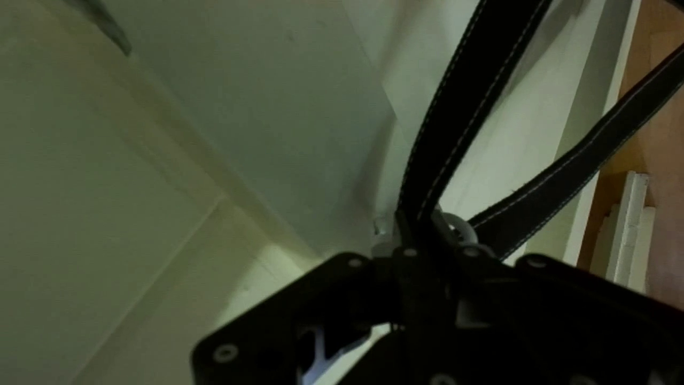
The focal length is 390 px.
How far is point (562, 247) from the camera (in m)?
0.456
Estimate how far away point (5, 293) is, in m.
0.113
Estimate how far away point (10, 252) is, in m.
0.113
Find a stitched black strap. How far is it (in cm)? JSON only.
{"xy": [447, 122], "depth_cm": 15.3}
